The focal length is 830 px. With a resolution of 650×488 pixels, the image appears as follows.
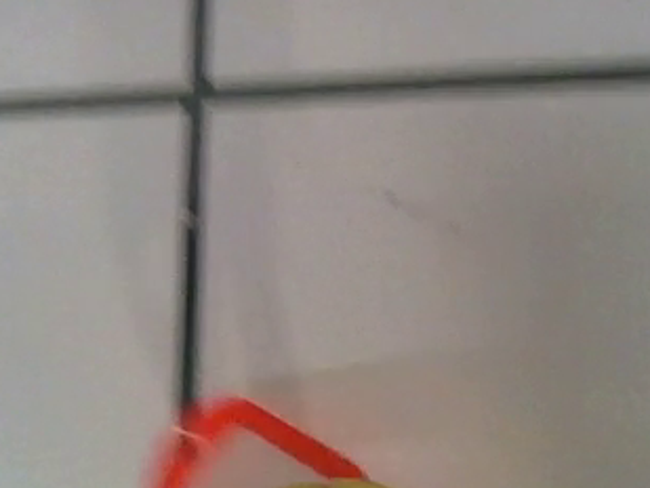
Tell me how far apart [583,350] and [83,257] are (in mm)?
87

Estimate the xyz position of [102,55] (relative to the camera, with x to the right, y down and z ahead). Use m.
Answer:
(-0.042, -0.035, 0.154)

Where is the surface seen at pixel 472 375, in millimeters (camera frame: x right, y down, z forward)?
(23, 21, 133)

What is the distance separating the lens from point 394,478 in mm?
133

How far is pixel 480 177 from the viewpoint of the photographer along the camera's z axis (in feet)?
0.451

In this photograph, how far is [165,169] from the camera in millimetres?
148

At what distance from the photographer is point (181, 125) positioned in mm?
148

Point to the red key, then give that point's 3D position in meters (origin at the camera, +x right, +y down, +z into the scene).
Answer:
[234,444], at (-0.015, 0.033, 0.139)

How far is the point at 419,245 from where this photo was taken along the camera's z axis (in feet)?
0.453

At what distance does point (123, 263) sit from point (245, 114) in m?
0.034

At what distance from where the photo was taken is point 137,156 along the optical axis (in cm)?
14.9

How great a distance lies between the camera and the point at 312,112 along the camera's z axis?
144 mm

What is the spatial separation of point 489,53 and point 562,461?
0.067 metres

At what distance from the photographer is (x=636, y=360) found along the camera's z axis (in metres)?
0.129

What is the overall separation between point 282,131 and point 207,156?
0.56 inches
